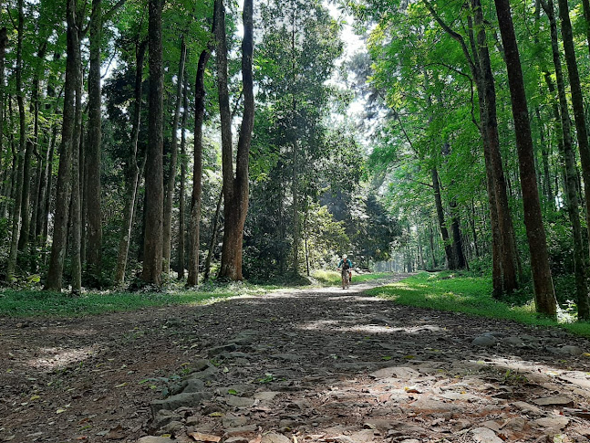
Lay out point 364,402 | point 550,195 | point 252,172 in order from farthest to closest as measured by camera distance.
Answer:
point 252,172 → point 550,195 → point 364,402

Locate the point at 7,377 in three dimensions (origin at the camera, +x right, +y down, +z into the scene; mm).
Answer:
(-3629, 1970, 5004)

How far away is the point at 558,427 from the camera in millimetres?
2529

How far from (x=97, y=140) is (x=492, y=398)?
1593 cm

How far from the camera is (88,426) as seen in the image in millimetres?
3361

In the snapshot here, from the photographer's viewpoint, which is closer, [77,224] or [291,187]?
[77,224]

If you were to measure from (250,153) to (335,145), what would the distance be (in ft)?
21.8

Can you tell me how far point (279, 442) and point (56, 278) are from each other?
39.5 feet

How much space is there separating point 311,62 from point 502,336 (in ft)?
71.3

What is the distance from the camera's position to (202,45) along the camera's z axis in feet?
50.8

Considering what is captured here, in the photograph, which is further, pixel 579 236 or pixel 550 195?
pixel 550 195

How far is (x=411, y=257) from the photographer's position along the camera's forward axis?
76.2 m

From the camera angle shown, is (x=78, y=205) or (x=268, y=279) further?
(x=268, y=279)

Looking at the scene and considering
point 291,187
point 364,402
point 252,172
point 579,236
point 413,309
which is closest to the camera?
point 364,402

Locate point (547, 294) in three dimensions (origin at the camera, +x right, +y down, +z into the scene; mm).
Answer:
(5453, 1576, 8585)

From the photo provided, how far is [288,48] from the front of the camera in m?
24.4

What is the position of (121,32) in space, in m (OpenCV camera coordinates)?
(-8.64, -9.41, 19.83)

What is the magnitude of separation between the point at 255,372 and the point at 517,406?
7.93 feet

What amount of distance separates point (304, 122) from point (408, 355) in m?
21.6

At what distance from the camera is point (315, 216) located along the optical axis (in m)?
30.2

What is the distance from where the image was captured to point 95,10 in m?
12.7

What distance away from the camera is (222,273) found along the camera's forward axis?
17891 mm

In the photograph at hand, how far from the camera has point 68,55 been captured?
11.9 m
